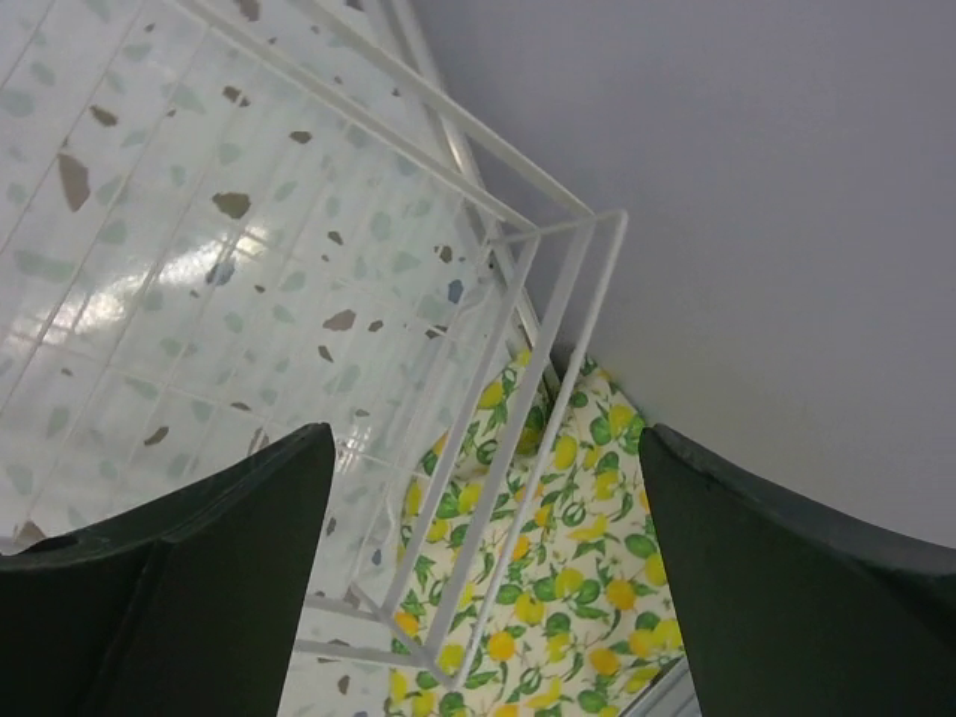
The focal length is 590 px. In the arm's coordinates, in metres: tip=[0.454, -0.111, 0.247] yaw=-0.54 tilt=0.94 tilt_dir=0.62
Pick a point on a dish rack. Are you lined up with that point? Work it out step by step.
Dish rack: pixel (78, 327)
Where the gripper would land if lowered vertically: (304, 385)
Offset right in the picture ≈ -0.113 m
Offset up in the picture ≈ 0.033 m
Picture right, in the arm's axes = (cos(yaw), sin(yaw)) = (cos(-0.54), sin(-0.54)) = (0.858, -0.514)
Picture up, in the arm's axes = (-sin(yaw), cos(yaw)) = (0.514, 0.858)
Move = offset right × picture right + offset up × picture up = -0.113 × (0.858, -0.514) + 0.033 × (0.514, 0.858) = (-0.080, 0.086) m
Target = tip + move = (0.454, -0.111) + (-0.080, 0.086) = (0.374, -0.025) m
Length of the move = √((-0.080)² + 0.086²) = 0.117 m
Lined up (within 0.02 m)? 0.117 ≥ 0.02, so no
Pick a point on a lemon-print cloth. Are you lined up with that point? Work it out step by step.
Lemon-print cloth: pixel (583, 631)
Where the gripper would land if lowered vertically: (304, 385)
Offset right in the picture ≈ 0.205 m
Offset up in the picture ≈ -0.198 m
Picture right, in the arm's axes = (cos(yaw), sin(yaw)) = (cos(-0.54), sin(-0.54)) = (0.858, -0.514)
Picture up, in the arm's axes = (-sin(yaw), cos(yaw)) = (0.514, 0.858)
Move = offset right × picture right + offset up × picture up = 0.205 × (0.858, -0.514) + (-0.198) × (0.514, 0.858) = (0.074, -0.275) m
Target = tip + move = (0.454, -0.111) + (0.074, -0.275) = (0.528, -0.386) m
Length of the move = √(0.074² + (-0.275)²) = 0.285 m
Lined up (within 0.02 m)? 0.285 ≥ 0.02, so no
